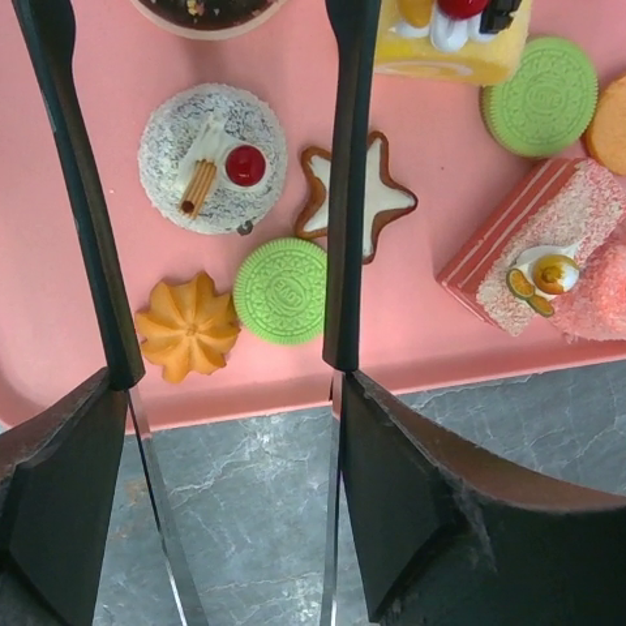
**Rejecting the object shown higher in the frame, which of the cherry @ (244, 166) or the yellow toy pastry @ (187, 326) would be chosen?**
the yellow toy pastry

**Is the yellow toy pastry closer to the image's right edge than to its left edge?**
no

